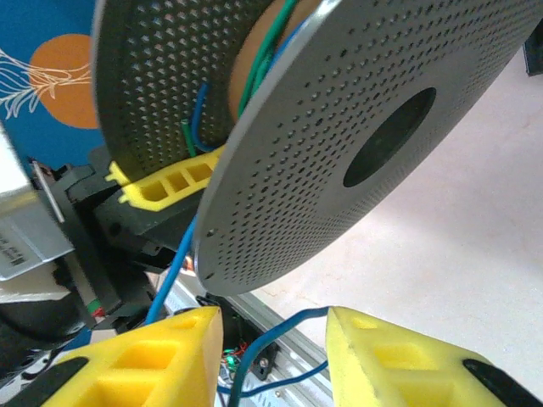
Estimate how far from the lens the spot at pixel (477, 320) is. Answer in metres.
0.349
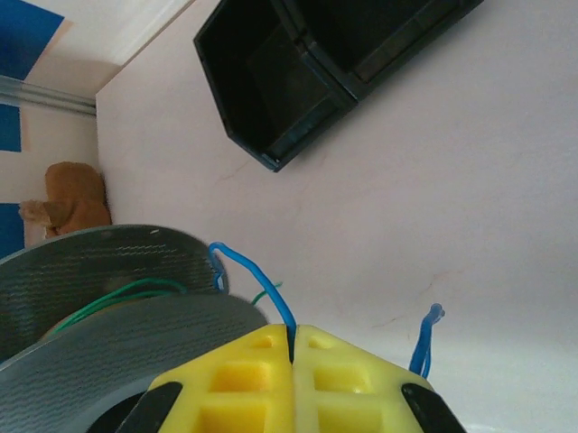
Estimate how far from the lens the spot at pixel (120, 119) is. Answer in metres.
0.716
